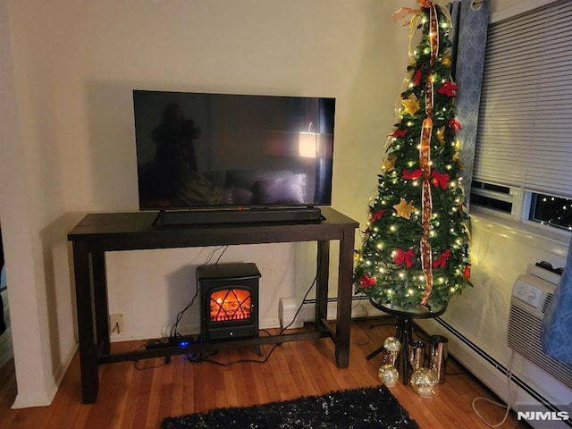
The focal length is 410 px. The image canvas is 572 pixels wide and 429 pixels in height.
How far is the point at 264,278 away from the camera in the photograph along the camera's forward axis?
9.39 ft

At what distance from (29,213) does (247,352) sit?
148 centimetres

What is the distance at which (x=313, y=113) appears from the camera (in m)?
2.32

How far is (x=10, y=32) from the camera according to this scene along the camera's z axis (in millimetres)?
1764

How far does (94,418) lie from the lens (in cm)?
200

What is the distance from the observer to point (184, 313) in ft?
9.07

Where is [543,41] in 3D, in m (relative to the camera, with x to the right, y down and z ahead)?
(1.24, -0.83, 1.96)

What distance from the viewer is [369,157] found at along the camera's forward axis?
2.89 meters

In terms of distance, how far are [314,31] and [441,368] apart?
2.20m

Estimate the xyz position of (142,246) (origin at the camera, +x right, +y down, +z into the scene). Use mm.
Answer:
(-714, 158, 2035)

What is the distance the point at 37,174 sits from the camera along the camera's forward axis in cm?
204

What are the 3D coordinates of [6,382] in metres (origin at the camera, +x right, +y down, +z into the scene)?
(-1.54, 0.93, 2.26)

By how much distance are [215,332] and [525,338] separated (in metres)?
1.66

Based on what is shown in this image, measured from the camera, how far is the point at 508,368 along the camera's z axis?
7.03ft

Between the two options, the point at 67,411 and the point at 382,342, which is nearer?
the point at 67,411

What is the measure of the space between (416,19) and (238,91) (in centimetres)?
112

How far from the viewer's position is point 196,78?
251 centimetres

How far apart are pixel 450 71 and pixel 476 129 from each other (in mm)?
385

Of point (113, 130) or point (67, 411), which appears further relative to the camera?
point (113, 130)

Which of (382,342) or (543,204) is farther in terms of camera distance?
(382,342)

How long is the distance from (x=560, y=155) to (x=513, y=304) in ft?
2.40
